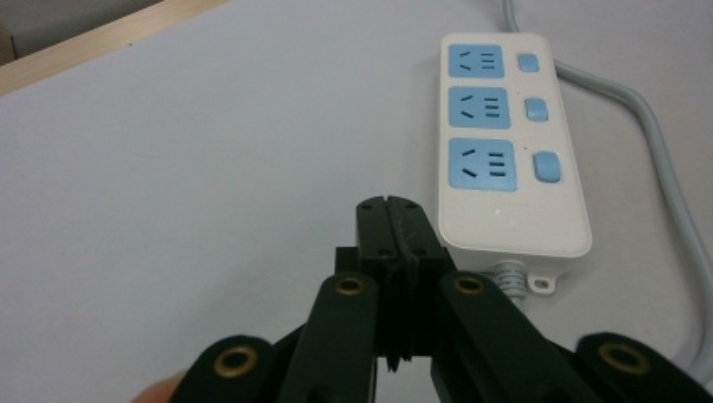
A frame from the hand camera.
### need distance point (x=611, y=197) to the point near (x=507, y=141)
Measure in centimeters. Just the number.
7.1

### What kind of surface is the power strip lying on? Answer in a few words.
A plain, pale flat surface

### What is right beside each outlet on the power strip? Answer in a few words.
A blue switch

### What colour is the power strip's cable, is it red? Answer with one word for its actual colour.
Grey

